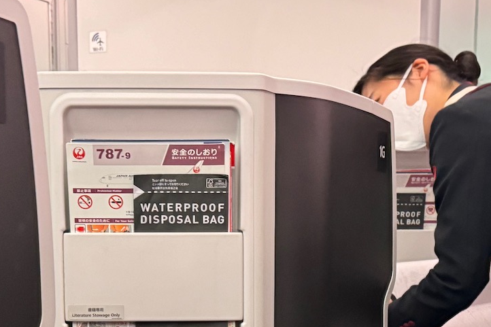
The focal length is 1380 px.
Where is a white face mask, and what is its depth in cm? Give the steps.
Position in the image: (407, 117)
Edges: (409, 67), (411, 149)
Size in pixels = √((411 − 409)² + (149 − 67)²) = 82 px
Real size ≈ 16.5 cm
Distance from the camera = focal length × real size / size in pixels = 1380 × 16.5 / 82 = 277.7 cm
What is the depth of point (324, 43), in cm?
363.6
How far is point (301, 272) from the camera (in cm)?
214.5
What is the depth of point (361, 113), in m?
2.238
